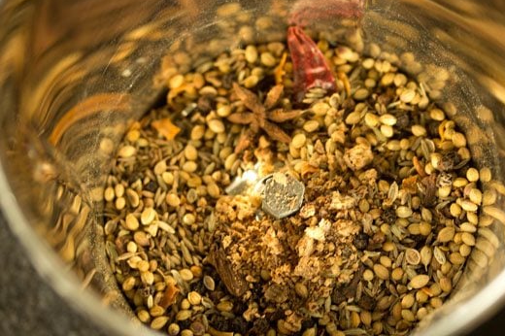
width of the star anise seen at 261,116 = 1.8 cm
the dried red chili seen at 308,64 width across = 0.9 cm
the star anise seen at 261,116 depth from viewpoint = 30.9 cm
